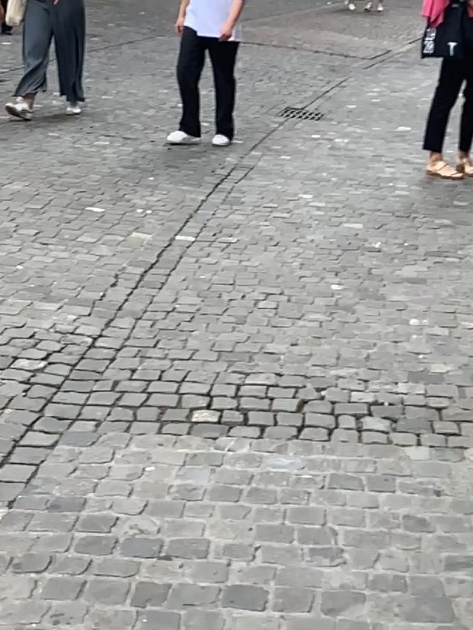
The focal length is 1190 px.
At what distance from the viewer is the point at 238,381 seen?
3820 millimetres

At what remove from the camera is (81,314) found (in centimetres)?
440

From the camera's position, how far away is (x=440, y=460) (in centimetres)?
331

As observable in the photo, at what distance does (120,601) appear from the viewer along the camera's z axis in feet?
8.46

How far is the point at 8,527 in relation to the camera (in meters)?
2.88

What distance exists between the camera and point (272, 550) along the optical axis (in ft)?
9.19

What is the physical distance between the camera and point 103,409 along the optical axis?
358cm
